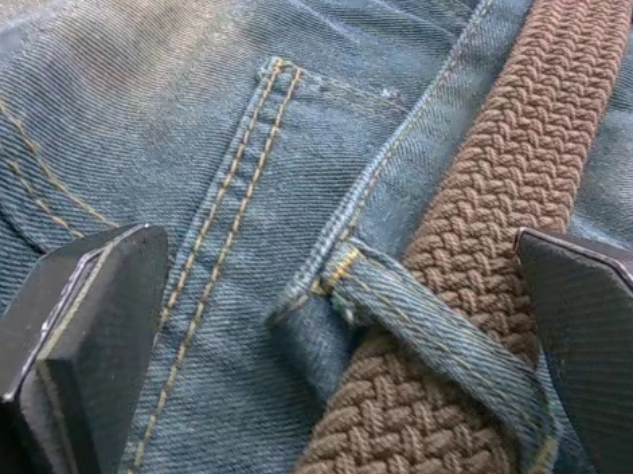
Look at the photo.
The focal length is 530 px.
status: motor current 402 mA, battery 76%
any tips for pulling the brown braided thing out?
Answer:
slide it gently along its length through the loop so the weave doesn't snag.
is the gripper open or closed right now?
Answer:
it's open, with a wide gap between the two fingers.
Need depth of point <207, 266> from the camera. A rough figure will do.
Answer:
It's about 10 cm away.
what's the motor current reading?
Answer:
402 mA
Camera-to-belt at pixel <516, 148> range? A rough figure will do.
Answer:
Its depth is about 12 cm.
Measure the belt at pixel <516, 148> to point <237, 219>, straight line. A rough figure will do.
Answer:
Roughly 6 cm.
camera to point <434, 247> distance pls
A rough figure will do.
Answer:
That's 10 cm.
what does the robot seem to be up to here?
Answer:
it seems to be handling a pair of jeans, maybe to work on the belt or a belt loop.
